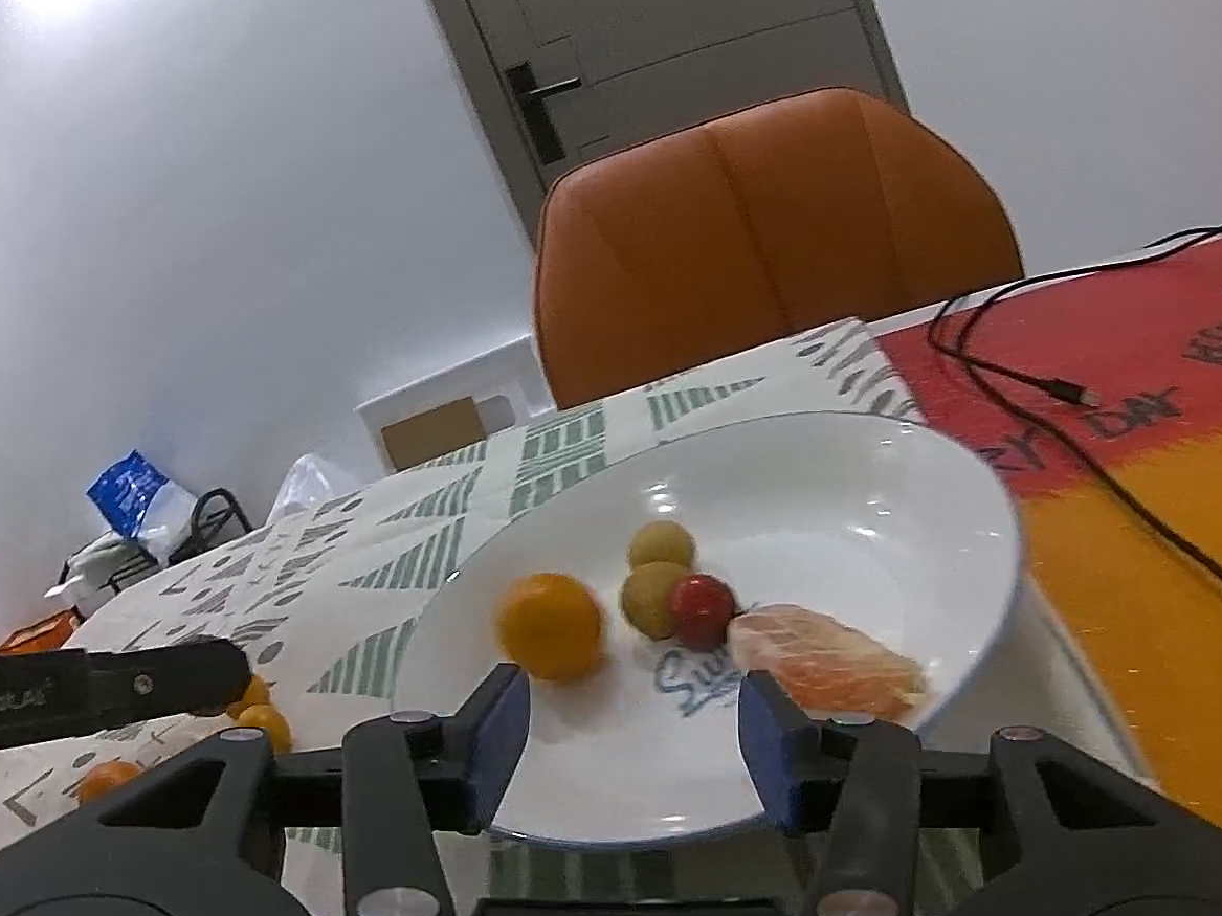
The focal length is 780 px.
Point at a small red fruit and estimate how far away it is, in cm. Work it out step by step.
Location: (703, 609)
Edges: (687, 647), (716, 577)
Size in the image = sqrt((716 - 687)^2 + (647 - 577)^2) = 76 px
Physical size ≈ 2.5 cm
Depth = focal length * physical size / size in the image = 780 * 2.5 / 76 = 25.7 cm
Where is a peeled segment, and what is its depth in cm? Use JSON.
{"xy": [828, 672], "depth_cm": 20.1}
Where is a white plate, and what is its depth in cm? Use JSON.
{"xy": [870, 476], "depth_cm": 27.6}
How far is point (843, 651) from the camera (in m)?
0.21
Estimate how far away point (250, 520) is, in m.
1.94
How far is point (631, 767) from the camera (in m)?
0.23
